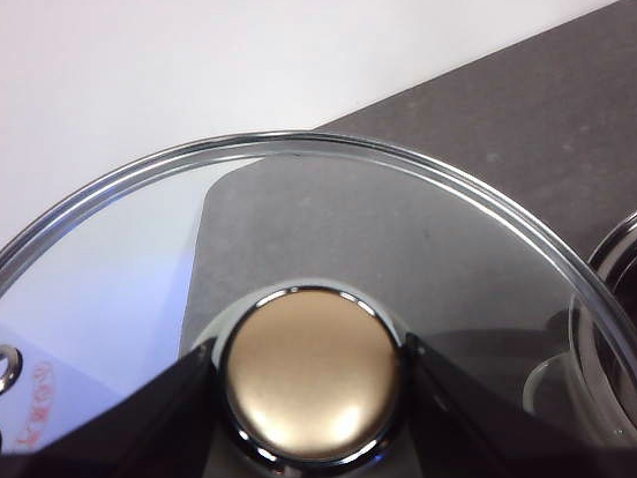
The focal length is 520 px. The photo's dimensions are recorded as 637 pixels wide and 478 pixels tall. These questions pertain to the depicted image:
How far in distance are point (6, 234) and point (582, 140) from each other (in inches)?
36.96

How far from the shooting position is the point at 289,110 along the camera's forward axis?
82.4 cm

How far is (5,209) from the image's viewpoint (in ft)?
3.018

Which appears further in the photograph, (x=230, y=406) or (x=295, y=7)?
(x=295, y=7)

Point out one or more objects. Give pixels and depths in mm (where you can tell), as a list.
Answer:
- dark grey table (533, 106): 670 mm
- round domed glass lid (278, 233)

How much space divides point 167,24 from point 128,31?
53 mm

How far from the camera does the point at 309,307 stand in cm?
11.9

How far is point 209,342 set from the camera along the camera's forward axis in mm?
122

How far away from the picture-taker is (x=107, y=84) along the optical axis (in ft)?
2.471

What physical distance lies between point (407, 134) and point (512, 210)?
1.908ft

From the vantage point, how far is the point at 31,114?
30.96 inches

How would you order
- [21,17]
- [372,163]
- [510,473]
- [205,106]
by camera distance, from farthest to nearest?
[205,106]
[21,17]
[372,163]
[510,473]

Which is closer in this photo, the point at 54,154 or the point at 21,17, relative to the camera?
the point at 21,17

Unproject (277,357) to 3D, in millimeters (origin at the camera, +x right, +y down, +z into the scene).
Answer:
(-9, 26, 113)

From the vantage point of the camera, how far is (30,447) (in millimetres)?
171

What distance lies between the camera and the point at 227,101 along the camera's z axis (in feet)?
2.619

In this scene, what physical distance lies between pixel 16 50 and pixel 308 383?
771mm

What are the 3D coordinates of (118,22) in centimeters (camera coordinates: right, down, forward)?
(-26.3, -28.5, 69.3)
